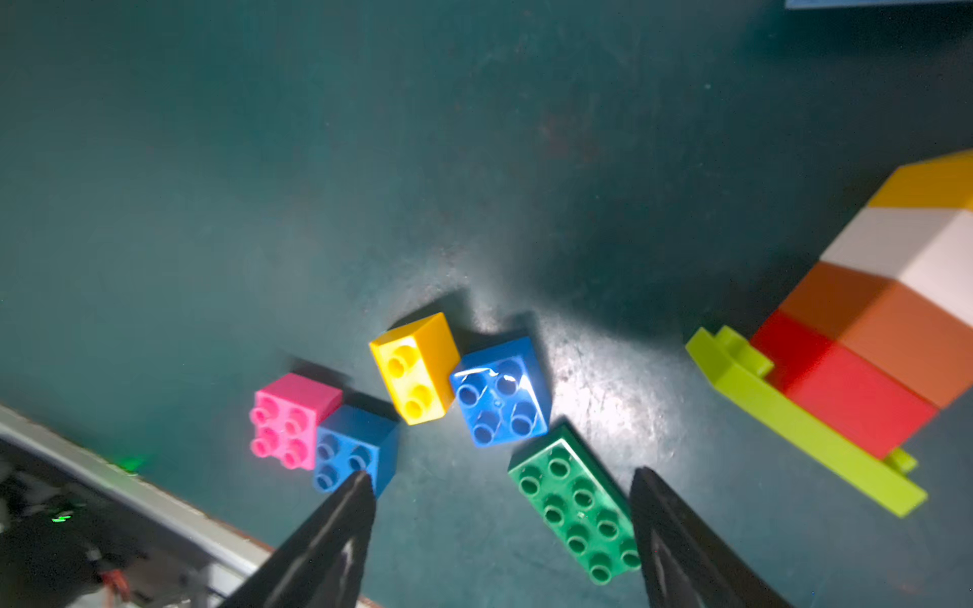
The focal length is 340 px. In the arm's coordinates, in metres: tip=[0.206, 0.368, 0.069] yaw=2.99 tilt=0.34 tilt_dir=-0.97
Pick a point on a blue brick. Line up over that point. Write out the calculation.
Blue brick: pixel (498, 381)
Where the gripper would land: (516, 420)
Gap right in the image ≈ -0.008 m
Gap up in the image ≈ 0.014 m
Image right, in the arm's axes = (cos(yaw), sin(yaw)) = (cos(2.99), sin(2.99)) = (-0.989, 0.151)
Image up, in the arm's axes = (-sin(yaw), cos(yaw)) = (-0.151, -0.989)
Move = gap right * image right + gap up * image up = -0.008 * (-0.989, 0.151) + 0.014 * (-0.151, -0.989) = (0.006, -0.015) m
New position = tip + move = (0.206, 0.368) + (0.006, -0.015) = (0.212, 0.353) m
Length of the move = sqrt(0.006^2 + (-0.015)^2) = 0.016 m
Lined up to begin with (within 0.02 m)? 0.016 < 0.02, so yes
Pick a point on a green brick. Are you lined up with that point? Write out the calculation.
Green brick: pixel (575, 497)
Where the gripper would land: (516, 420)
Gap right in the image ≈ 0.024 m
Gap up in the image ≈ -0.038 m
Image right, in the arm's axes = (cos(yaw), sin(yaw)) = (cos(2.99), sin(2.99)) = (-0.989, 0.151)
Image up, in the arm's axes = (-sin(yaw), cos(yaw)) = (-0.151, -0.989)
Move = gap right * image right + gap up * image up = 0.024 * (-0.989, 0.151) + (-0.038) * (-0.151, -0.989) = (-0.018, 0.041) m
New position = tip + move = (0.206, 0.368) + (-0.018, 0.041) = (0.188, 0.409) m
Length of the move = sqrt((-0.018)^2 + 0.041^2) = 0.045 m
Lined up (within 0.02 m)? 0.045 >= 0.02, so no
